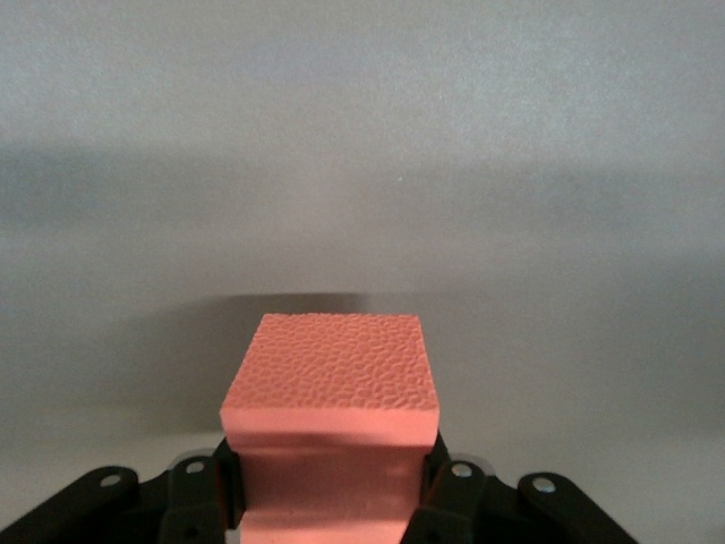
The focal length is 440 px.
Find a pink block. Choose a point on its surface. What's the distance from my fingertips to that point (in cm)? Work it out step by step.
Where the fingertips would meet: at (338, 442), depth ≈ 16.4 cm
Pink block: at (331, 405), depth ≈ 11.9 cm
Forward = object depth - fingertip depth = 11.9 - 16.4 = -4.5 cm
Right of the fingertips ≈ 0.1 cm
Down from the fingertips ≈ -2.8 cm
Straight-line distance = √(forward² + right² + down²) = √((-4.5)² + 0.1² + (-2.8)²) = 5.3 cm
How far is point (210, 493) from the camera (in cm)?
10.3
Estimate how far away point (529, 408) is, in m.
0.24
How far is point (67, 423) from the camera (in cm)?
21.2
